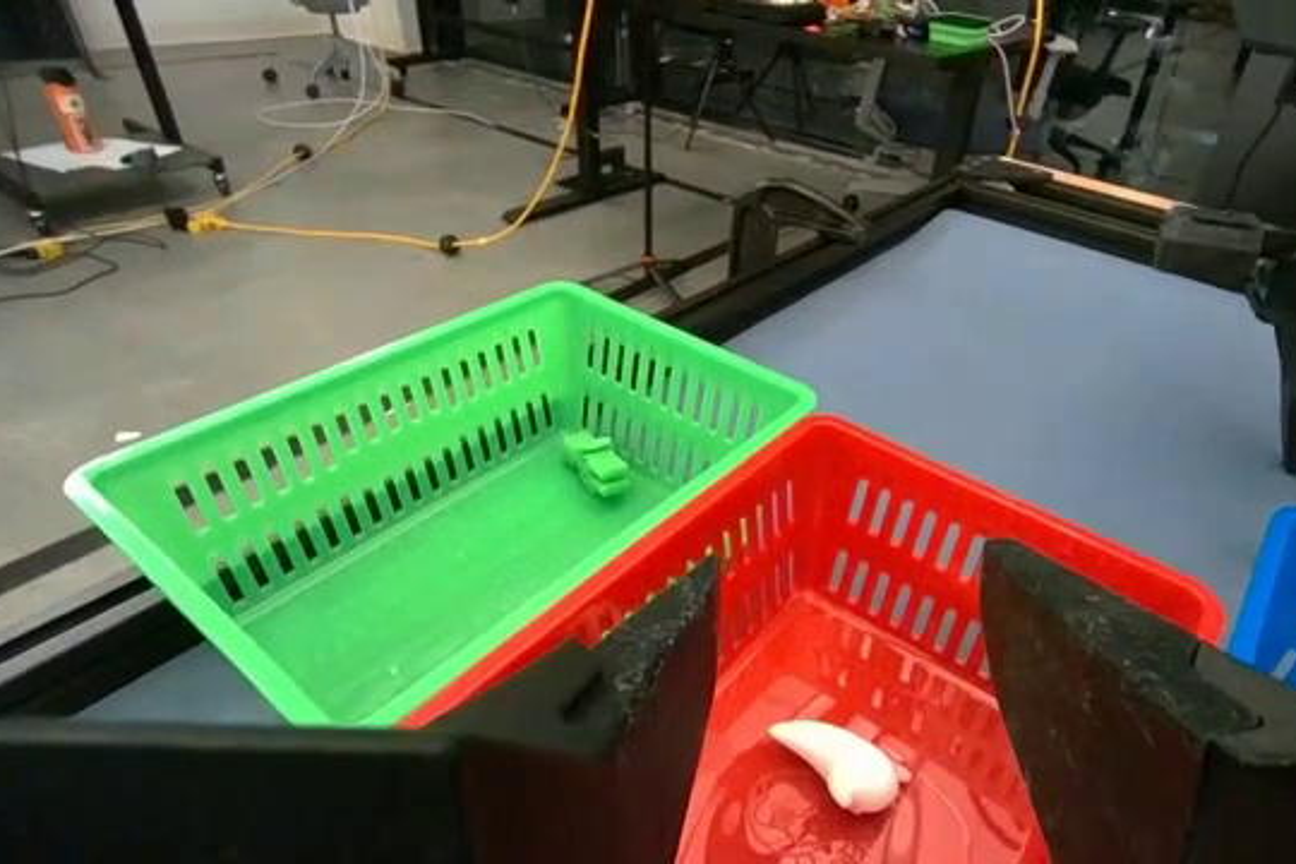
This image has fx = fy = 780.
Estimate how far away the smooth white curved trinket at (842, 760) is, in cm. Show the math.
Actual size ≈ 2.8 cm
Endpoints: (798, 720), (889, 802)
Apparent size = √((889 − 798)² + (802 − 720)²) = 122 px
Distance = focal length × actual size ÷ apparent size = 780 × 2.8 ÷ 122 = 17.9 cm
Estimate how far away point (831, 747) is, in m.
0.184
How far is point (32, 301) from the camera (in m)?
1.932
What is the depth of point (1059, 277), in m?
0.461
